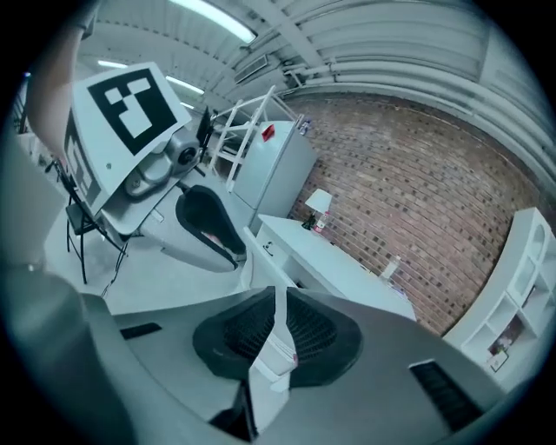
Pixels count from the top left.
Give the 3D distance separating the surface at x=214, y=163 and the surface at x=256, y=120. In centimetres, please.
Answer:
about 120.6 centimetres
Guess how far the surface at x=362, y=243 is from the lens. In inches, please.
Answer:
about 42.9 inches
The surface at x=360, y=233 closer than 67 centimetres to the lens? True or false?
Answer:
false
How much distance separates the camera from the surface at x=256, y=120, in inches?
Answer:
about 48.3 inches
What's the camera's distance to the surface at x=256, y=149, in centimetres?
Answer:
about 122.4 centimetres
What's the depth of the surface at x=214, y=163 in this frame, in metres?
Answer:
about 2.026 metres
